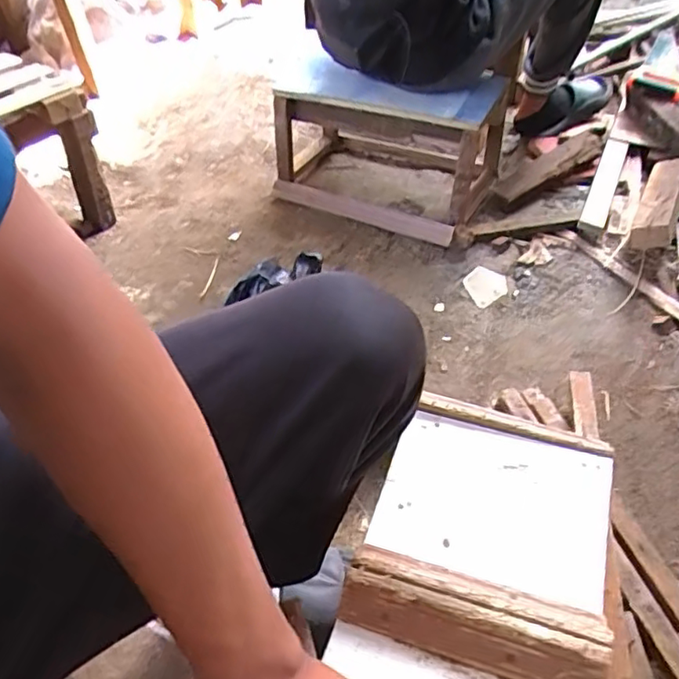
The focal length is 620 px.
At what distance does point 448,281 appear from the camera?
1200 millimetres

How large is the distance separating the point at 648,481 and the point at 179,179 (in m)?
1.215

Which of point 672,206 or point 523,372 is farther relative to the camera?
point 672,206

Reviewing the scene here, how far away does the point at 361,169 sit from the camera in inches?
58.14

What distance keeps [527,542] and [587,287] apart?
0.802 meters

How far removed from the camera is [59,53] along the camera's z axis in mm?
1751

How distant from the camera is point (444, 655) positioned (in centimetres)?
42.1

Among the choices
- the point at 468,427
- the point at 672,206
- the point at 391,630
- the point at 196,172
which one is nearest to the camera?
the point at 391,630

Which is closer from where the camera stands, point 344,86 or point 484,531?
point 484,531

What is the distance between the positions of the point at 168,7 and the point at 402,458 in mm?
1942

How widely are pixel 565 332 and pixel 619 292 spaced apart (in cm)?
16.5

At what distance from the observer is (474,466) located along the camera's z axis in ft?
1.727

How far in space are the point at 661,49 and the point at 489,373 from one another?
61.13 inches

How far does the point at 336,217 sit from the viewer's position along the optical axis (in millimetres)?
1342

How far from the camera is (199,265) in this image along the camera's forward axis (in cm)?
125.4

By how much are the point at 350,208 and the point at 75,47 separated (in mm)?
971

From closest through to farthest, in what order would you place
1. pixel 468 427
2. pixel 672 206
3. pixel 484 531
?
pixel 484 531 → pixel 468 427 → pixel 672 206

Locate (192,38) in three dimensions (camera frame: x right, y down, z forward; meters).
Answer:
(-0.486, -0.996, 2.035)

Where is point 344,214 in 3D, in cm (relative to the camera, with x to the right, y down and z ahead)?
(1.1, -27.2, 134.0)

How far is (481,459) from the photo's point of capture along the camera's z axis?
531 mm

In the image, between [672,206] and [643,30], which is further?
[643,30]

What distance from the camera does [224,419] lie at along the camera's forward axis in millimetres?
384

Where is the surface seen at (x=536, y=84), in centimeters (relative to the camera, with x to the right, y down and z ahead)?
(48.2, -62.3, 150.5)
